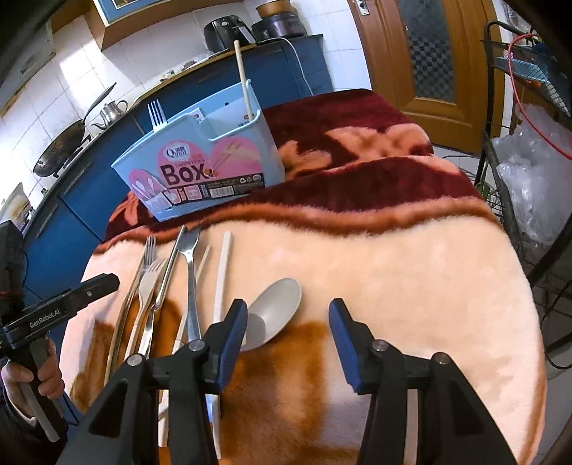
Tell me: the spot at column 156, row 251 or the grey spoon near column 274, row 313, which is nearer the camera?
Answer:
grey spoon near column 274, row 313
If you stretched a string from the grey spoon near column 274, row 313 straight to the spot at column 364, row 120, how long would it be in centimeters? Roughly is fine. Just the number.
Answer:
28
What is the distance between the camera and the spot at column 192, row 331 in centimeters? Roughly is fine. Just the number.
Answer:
14
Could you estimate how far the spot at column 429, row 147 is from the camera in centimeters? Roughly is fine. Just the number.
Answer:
20
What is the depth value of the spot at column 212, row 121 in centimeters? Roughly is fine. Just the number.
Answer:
21
